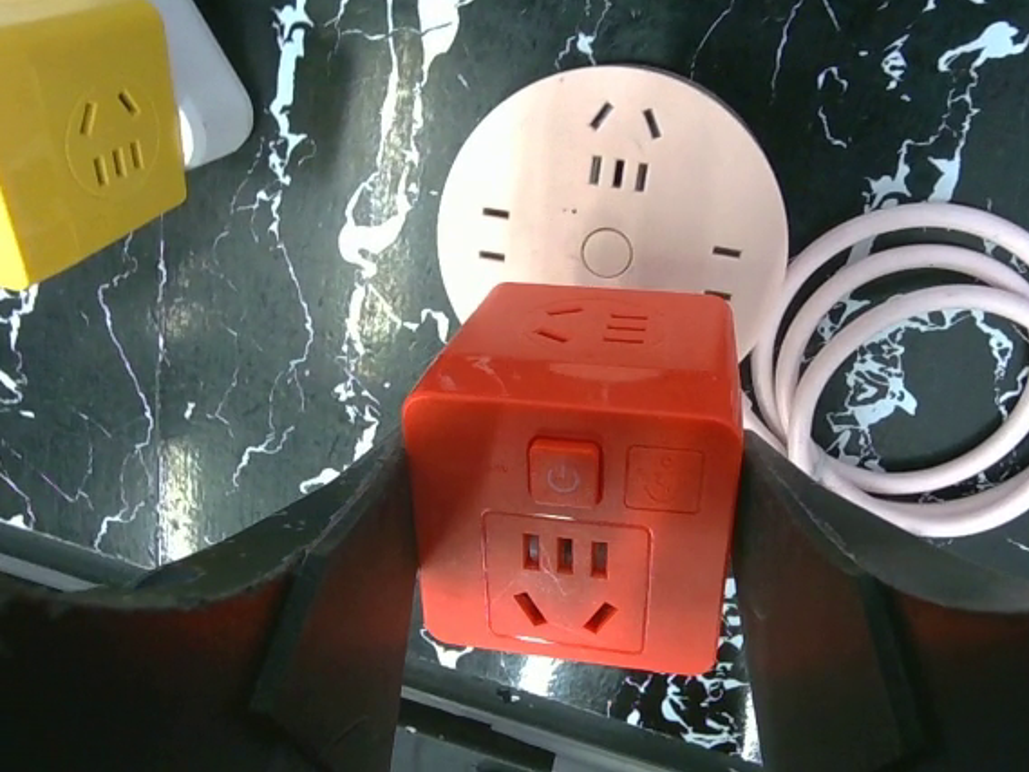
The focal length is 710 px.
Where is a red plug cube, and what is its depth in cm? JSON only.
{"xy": [572, 429], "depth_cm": 11.7}
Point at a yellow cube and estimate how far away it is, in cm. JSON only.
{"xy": [91, 127], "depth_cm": 17.3}
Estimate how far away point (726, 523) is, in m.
0.120
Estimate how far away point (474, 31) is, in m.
0.212
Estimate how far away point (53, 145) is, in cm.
16.4
